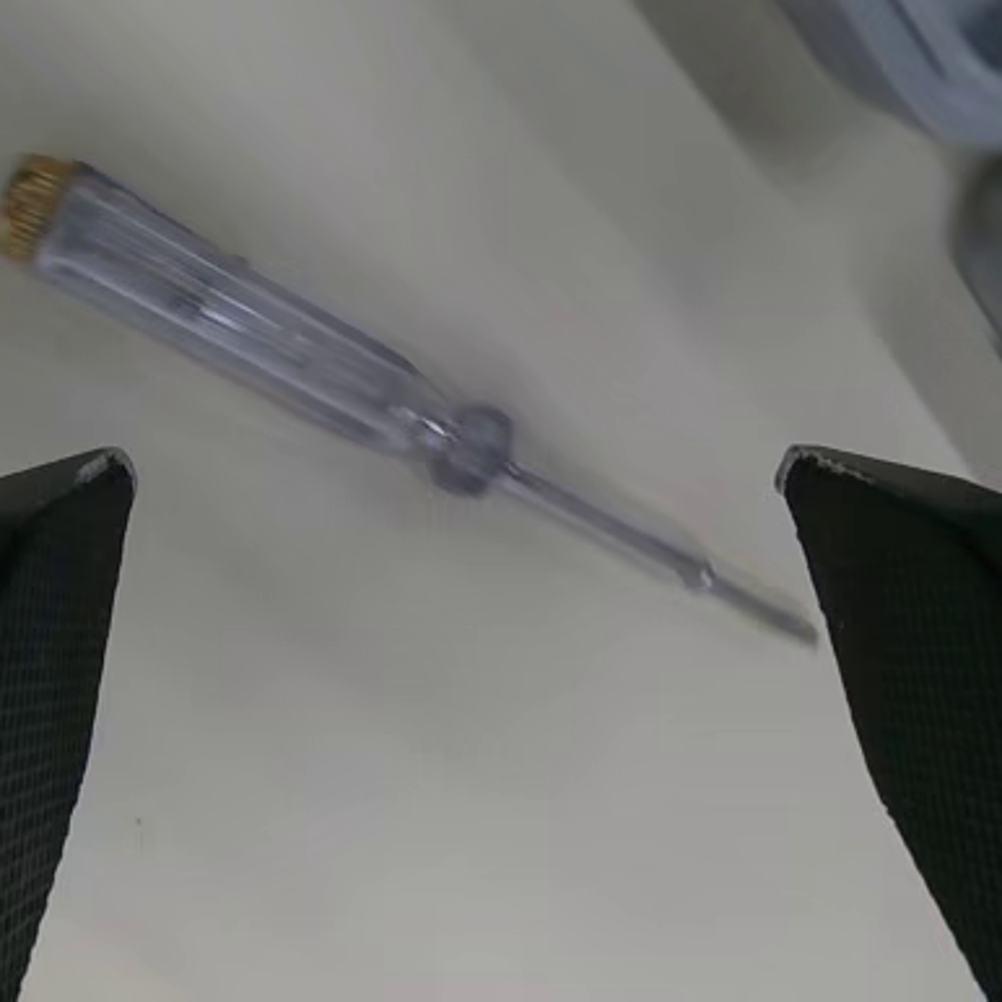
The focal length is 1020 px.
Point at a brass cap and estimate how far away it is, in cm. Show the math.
Position in the image: (35, 190)
Edge pixels: (5, 255), (49, 158)
Span in the image = √((49 − 5)² + (255 − 158)²) = 107 px
Actual span ≈ 1.3 cm
Depth = focal length × actual span ÷ span in the image = 1020 × 1.3 ÷ 107 = 12.4 cm
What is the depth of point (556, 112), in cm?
12.2
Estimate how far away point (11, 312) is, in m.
0.122
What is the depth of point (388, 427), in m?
0.134
